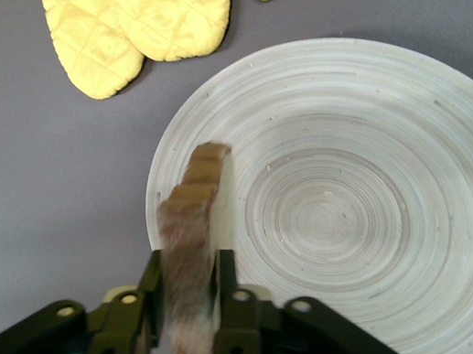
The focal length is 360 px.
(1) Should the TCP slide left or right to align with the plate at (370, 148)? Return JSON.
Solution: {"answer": "right"}
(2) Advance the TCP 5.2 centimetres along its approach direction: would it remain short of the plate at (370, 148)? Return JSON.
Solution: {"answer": true}
